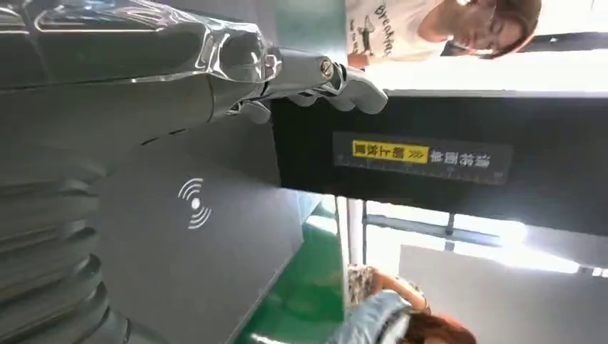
**Question:** Could you estimate how far the spot at pixel (x=410, y=168) is from the camera?
**Answer:** 14.7 inches

**Question:** whats closer to the camera the spot at pixel (x=585, y=134) or the spot at pixel (x=406, y=173)
**Answer:** the spot at pixel (x=585, y=134)

**Question:** distance from camera to the spot at pixel (x=543, y=152)?
**Answer:** 12.1 inches

**Question:** Tell me the distance from the camera to the spot at pixel (x=492, y=108).
**Answer:** 12.3 inches

